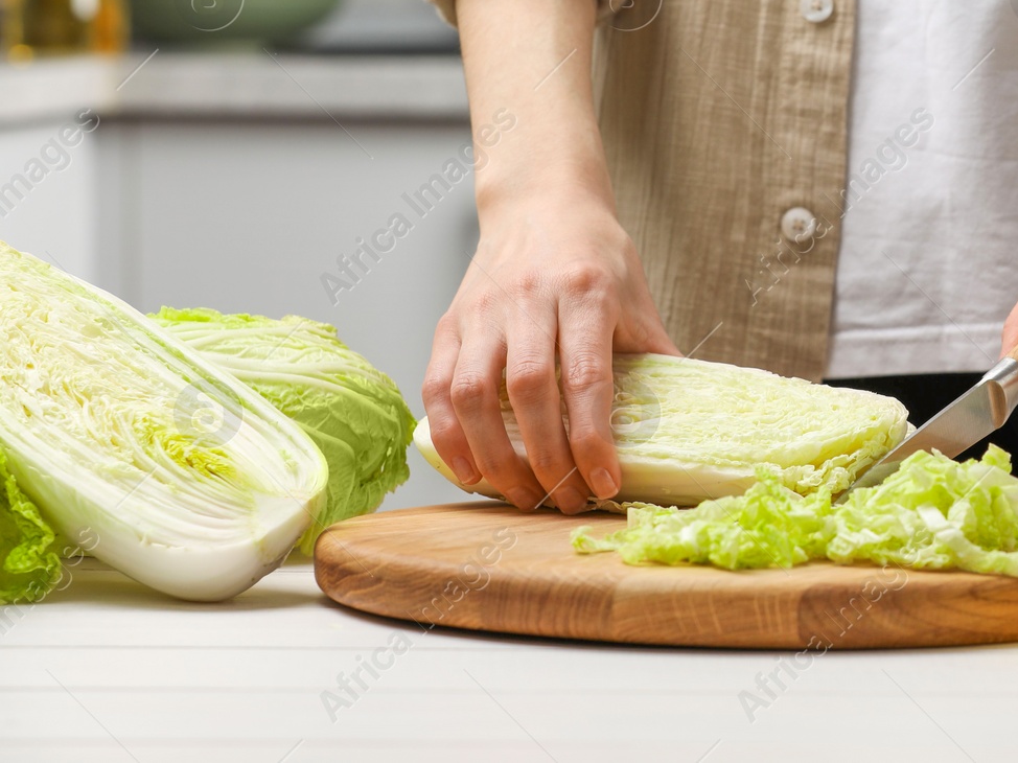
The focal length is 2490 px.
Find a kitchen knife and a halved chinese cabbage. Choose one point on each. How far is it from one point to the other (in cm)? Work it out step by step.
Kitchen knife: at (966, 416), depth ≈ 115.2 cm
Halved chinese cabbage: at (727, 431), depth ≈ 119.9 cm
Offset in the image plane ≈ 11.2 cm
Depth offset = 119.9 − 115.2 = 4.7 cm
Distance = √(offset in the image plane² + depth offset²) = √(11.2² + 4.7²) = 12.1 cm
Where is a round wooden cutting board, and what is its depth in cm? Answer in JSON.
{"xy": [669, 596], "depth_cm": 99.5}
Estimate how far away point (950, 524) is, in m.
1.033
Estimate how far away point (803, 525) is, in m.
1.050
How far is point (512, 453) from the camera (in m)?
1.169
